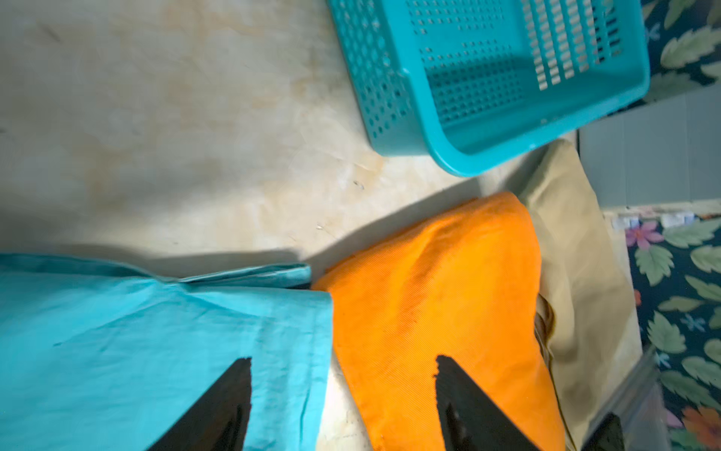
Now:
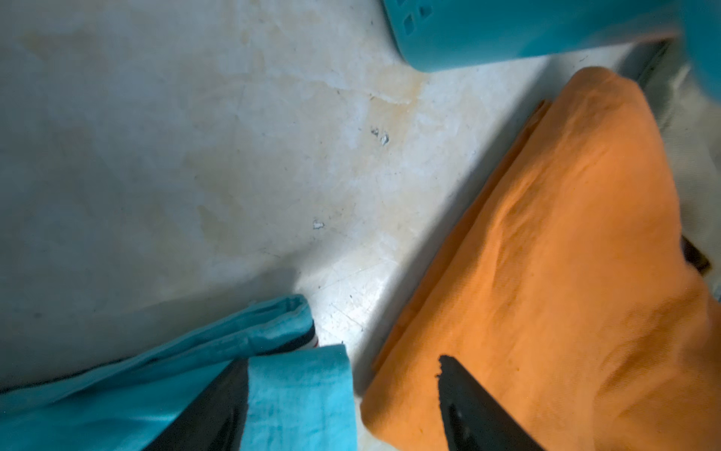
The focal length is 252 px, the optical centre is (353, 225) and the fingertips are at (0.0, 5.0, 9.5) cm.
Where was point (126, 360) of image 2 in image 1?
[212, 273]
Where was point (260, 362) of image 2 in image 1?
[282, 290]
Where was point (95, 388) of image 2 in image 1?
[197, 283]
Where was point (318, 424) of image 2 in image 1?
[311, 329]
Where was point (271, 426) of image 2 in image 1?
[284, 326]
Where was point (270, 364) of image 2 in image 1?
[288, 292]
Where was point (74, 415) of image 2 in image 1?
[189, 290]
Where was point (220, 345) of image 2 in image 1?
[261, 277]
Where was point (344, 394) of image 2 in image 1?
[327, 316]
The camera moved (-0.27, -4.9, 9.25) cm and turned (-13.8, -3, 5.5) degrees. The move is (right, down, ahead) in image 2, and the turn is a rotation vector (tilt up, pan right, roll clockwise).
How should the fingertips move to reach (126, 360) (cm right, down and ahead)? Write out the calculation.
In image 1: (212, 273)
Lens distortion: small
Without the rotation = (212, 273) rotated by (13.8, 3, -5.5) degrees = (234, 223)
Parallax in y = 223 - 360 = -137 px
Pixels from centre = 223 - 225 = -2 px
Depth = (focal length * move down - pixels from centre * move ahead) / parallax = (252 * (-4.9) - (-2) * 9.25) / (-137) = (-1234.8 - (-18.5)) / (-137) = -1216.3 / (-137) = 8.9 cm
Right of the camera: about -8.1 cm
Down from the camera: about 4.5 cm
Offset = (right, down, depth) - fingertips = (-8.1, 4.5, 8.9) - (0.0, 5.0, 9.5) = (-8.1, -0.5, -0.6) cm
Between the fingers? no
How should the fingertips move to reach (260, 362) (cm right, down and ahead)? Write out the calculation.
In image 1: (282, 290)
Lens distortion: small
Without the rotation = (282, 290) rotated by (13.8, 3, -5.5) degrees = (302, 233)
Parallax in y = 233 - 362 = -129 px
Pixels from centre = 233 - 225 = 8 px
Depth = (focal length * move down - pixels from centre * move ahead) / parallax = (252 * (-4.9) - 8 * 9.25) / (-129) = (-1234.8 - 74) / (-129) = -1308.8 / (-129) = 10.1 cm
Right of the camera: about -3.7 cm
Down from the camera: about 5.1 cm
Offset = (right, down, depth) - fingertips = (-3.7, 5.1, 10.1) - (0.0, 5.0, 9.5) = (-3.7, 0.1, 0.6) cm
Between the fingers? maybe
